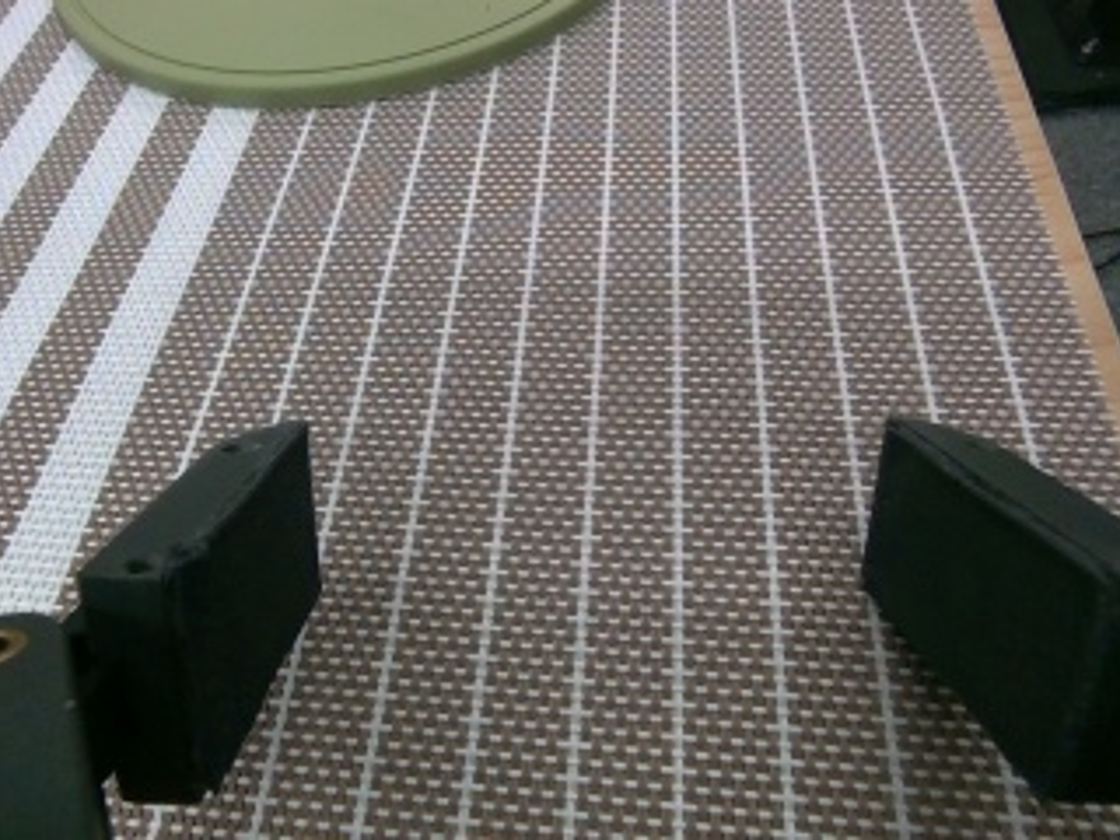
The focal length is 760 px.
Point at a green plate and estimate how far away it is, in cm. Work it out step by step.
Pixel: (250, 54)
Opposite edges: (89, 52), (519, 52)
Apparent span = 519 - 89 = 430 px
True span ≈ 10.0 cm
Distance = focal length * true span / apparent span = 760 * 10.0 / 430 = 17.7 cm
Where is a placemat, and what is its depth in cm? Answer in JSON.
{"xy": [596, 274], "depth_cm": 13.4}
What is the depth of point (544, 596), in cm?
10.5
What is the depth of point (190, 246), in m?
0.14
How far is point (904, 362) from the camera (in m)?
0.12
